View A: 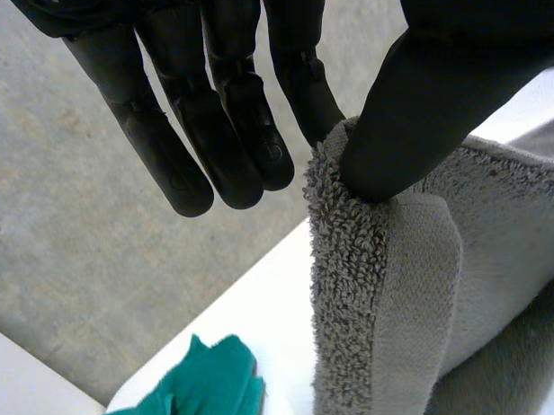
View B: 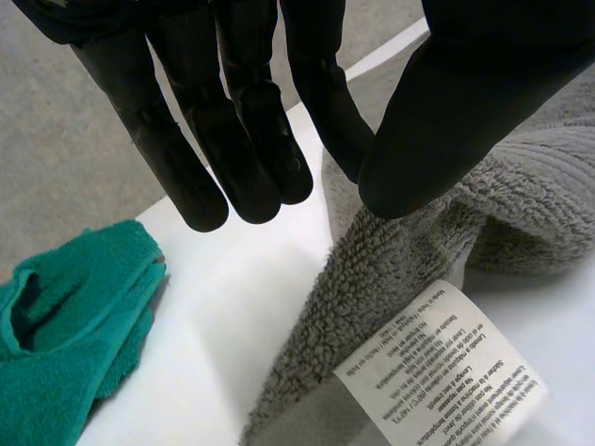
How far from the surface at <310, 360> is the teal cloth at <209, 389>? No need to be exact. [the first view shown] 12 centimeters
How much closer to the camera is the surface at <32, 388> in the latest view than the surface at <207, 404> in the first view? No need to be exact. 15 centimeters
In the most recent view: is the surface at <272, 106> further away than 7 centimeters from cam yes
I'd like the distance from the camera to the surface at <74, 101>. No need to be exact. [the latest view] 54 centimeters
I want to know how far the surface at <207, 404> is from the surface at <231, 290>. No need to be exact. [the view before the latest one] 32 centimeters
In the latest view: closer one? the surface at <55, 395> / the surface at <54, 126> the surface at <55, 395>
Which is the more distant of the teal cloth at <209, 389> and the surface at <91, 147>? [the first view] the surface at <91, 147>
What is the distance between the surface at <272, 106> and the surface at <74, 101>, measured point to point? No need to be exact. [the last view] 53 centimeters
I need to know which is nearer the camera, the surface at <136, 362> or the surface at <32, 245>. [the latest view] the surface at <136, 362>
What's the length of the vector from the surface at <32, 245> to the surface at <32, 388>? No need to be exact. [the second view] 41 centimeters
